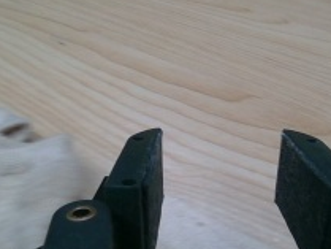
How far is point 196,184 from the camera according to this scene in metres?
0.16

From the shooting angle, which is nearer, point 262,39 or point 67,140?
point 67,140

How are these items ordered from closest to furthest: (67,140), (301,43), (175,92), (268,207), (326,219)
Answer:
(326,219) < (268,207) < (67,140) < (175,92) < (301,43)

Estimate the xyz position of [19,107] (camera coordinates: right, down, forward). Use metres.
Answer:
(-0.082, -0.010, 0.202)

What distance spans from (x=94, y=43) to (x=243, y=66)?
0.339ft

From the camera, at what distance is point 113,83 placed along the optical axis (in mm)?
214

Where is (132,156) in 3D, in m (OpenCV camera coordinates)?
(-0.008, 0.008, 0.087)

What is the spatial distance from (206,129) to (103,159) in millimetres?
55

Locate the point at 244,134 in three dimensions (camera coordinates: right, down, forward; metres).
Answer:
(0.042, 0.005, 0.179)

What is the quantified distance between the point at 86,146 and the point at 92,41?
9.9cm

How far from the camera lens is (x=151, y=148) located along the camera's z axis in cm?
9.2

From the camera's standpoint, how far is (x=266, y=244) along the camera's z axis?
13.4 cm

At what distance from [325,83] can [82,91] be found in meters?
0.15

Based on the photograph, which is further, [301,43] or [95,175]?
[301,43]

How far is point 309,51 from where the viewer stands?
23.2 cm

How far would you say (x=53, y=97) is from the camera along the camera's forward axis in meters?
0.21

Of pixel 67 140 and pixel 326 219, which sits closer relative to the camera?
pixel 326 219

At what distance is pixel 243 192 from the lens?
6.03 inches

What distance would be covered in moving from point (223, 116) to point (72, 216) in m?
0.13

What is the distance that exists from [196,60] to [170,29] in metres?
0.04

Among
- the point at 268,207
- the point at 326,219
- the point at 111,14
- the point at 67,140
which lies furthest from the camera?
the point at 111,14

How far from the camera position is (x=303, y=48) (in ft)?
0.77

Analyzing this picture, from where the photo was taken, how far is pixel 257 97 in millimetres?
199
